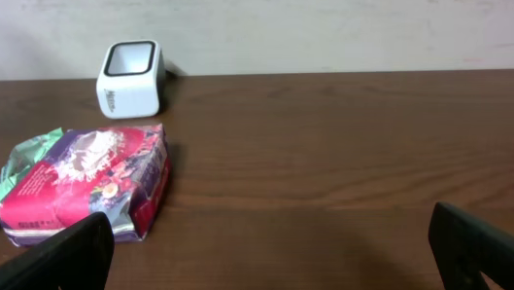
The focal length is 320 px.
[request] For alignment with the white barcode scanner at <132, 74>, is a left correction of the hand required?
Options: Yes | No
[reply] Yes
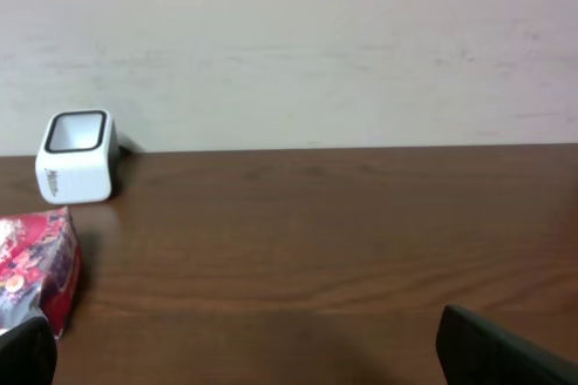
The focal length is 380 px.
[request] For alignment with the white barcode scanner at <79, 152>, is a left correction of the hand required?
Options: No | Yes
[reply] Yes
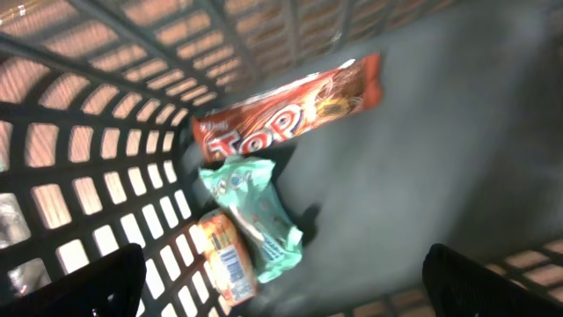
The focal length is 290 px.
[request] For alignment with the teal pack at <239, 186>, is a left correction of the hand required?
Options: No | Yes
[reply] Yes
